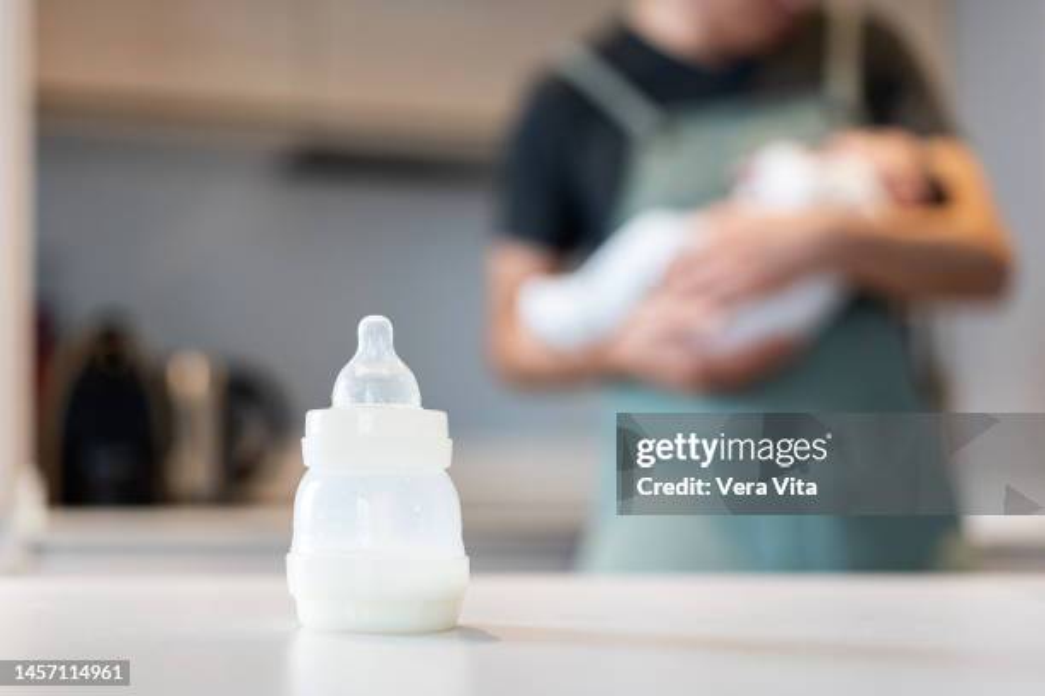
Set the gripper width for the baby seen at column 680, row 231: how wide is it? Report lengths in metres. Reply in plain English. Something like 0.14 meters.
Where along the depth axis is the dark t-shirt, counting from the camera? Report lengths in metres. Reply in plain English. Looks like 2.19 meters.
